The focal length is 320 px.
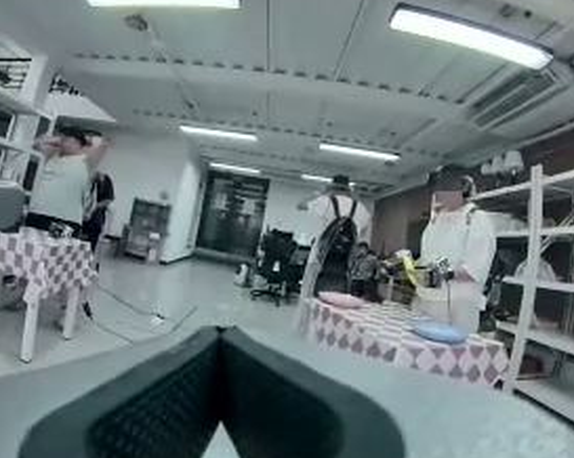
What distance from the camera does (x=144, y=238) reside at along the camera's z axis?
5670 millimetres

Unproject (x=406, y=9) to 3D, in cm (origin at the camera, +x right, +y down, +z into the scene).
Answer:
(78.7, -128.4, 163.7)

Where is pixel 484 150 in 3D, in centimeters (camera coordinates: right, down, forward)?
(292.5, -104.4, 433.7)

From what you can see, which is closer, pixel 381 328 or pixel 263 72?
pixel 381 328

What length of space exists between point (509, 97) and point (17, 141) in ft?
17.121

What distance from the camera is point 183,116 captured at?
195.49 inches

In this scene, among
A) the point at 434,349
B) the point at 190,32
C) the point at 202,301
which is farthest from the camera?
the point at 202,301

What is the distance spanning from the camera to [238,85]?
339.3 centimetres

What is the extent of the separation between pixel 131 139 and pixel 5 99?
338.8 centimetres

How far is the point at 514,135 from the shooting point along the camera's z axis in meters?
3.493

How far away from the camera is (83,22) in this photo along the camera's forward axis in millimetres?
2374

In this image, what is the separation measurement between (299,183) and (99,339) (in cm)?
437.3

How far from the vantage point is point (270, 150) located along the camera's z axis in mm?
5304

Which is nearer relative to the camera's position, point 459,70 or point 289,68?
point 459,70

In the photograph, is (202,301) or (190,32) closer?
(190,32)

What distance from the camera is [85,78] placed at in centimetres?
366.9

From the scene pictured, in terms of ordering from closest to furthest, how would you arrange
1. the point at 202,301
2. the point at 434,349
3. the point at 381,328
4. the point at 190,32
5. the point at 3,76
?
the point at 434,349
the point at 381,328
the point at 190,32
the point at 202,301
the point at 3,76

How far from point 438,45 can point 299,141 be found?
9.232ft

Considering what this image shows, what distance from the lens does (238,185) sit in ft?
19.444

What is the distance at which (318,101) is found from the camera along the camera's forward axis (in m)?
3.961

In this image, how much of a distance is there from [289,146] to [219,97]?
1.477 metres

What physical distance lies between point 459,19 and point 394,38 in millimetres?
903

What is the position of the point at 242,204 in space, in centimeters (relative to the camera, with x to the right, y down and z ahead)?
(-82.3, -44.8, 593.1)
